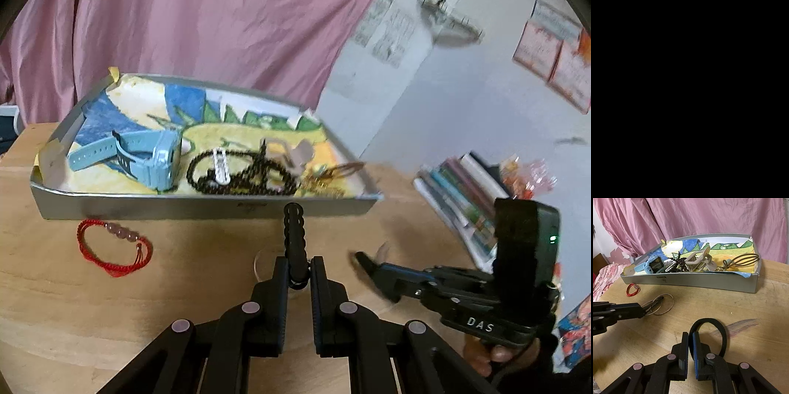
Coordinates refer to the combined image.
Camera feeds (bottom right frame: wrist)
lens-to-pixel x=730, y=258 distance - 23.7 cm
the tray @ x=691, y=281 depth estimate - 18.2 cm
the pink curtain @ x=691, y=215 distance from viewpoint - 66.1 cm
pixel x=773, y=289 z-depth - 14.5 cm
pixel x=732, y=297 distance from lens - 15.6 cm
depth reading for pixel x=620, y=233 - 97.4 cm
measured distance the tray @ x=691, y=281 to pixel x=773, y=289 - 14.1 cm
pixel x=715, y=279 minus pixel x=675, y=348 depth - 7.1 cm
